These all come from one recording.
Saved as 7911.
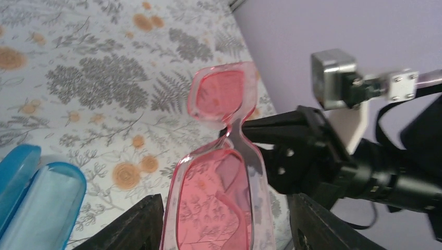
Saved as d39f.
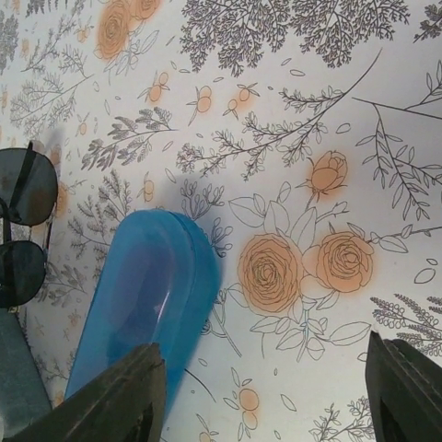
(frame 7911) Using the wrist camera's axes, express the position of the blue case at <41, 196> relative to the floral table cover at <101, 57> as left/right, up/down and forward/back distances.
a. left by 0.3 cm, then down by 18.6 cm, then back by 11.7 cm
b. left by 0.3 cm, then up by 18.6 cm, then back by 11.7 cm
a
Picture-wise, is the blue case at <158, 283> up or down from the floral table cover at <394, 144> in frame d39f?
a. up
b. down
b
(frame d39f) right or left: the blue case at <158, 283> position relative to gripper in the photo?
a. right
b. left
b
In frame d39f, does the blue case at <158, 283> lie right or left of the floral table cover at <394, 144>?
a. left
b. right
a
